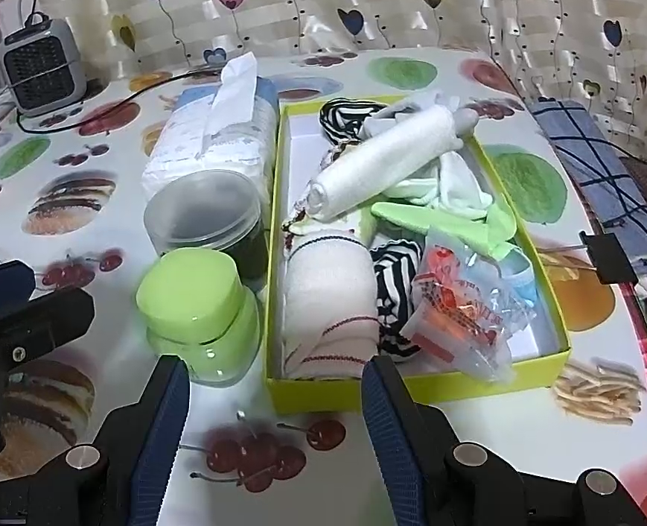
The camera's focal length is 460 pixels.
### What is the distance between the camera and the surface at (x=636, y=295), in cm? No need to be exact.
25 centimeters

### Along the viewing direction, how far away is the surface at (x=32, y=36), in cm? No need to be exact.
48 centimeters

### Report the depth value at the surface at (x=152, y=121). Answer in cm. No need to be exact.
48 centimeters

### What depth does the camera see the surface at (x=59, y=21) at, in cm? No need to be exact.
49 centimeters

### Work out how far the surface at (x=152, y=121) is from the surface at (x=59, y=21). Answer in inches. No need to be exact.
9 inches

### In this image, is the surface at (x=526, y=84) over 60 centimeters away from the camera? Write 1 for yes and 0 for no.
1

